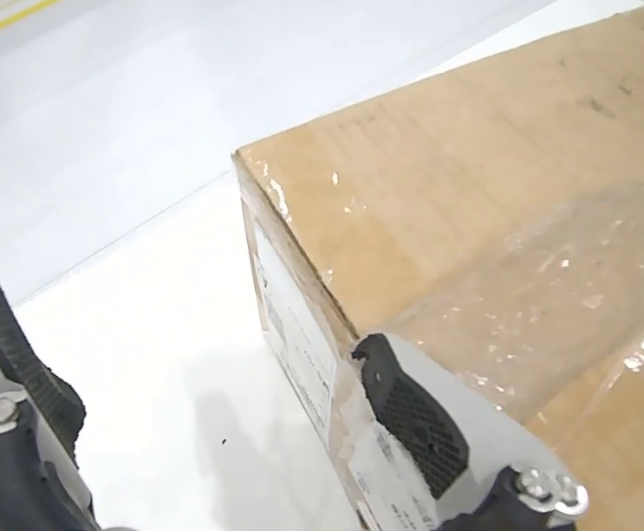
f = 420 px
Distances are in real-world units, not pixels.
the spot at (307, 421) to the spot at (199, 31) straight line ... 1934 mm
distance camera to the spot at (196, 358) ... 287 mm
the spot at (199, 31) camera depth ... 1766 mm
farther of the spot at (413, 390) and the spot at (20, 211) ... the spot at (20, 211)
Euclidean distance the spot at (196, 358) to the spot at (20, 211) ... 1307 mm
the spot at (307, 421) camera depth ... 270 mm
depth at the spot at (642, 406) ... 114 mm
